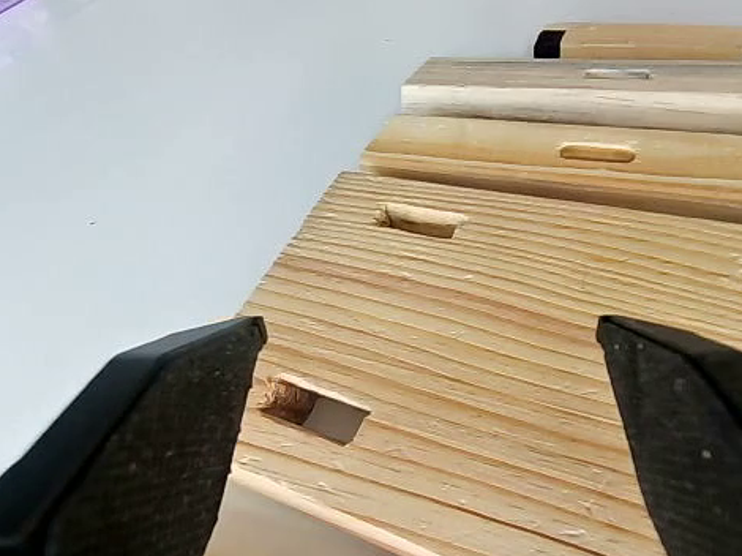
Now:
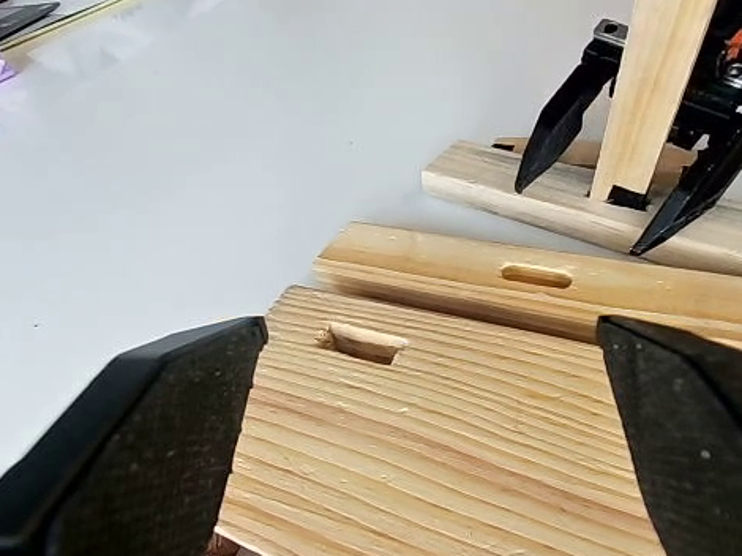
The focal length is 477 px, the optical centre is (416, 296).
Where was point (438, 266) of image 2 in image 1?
[492, 147]
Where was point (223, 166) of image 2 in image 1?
[257, 70]
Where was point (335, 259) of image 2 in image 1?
[382, 151]
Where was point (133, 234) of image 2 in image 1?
[174, 138]
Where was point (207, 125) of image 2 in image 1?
[236, 31]
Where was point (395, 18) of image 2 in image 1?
out of view
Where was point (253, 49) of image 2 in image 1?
out of view
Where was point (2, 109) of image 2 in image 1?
[25, 28]
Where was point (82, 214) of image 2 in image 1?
[121, 121]
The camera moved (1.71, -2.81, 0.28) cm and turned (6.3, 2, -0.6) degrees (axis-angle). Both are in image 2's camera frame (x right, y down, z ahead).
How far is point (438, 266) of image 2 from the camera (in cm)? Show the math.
In image 1: (492, 147)
Lens distortion: small
Corrected for the turn = (492, 147) rotated by (-6.3, -2, 0.6) degrees = (474, 204)
Disparity in y = 204 − 266 = -62 px
Pixels from centre = 204 − 296 = -92 px
Depth = (focal length × move down − pixels from centre × move ahead) ÷ disparity = (477 × (-2.81) − (-92) × 0.28) ÷ (-62) = (-1340.37 − (-25.76)) ÷ (-62) = -1314.61 ÷ (-62) = 21.2 cm
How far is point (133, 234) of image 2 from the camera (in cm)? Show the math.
In image 1: (174, 138)
Lens distortion: small
Corrected for the turn = (174, 138) rotated by (-6.3, -2, 0.6) degrees = (162, 190)
Disparity in y = 190 − 234 = -44 px
Pixels from centre = 190 − 296 = -106 px
Depth = (focal length × move down − pixels from centre × move ahead) ÷ disparity = (477 × (-2.81) − (-106) × 0.28) ÷ (-44) = (-1340.37 − (-29.68)) ÷ (-44) = -1310.69 ÷ (-44) = 29.8 cm
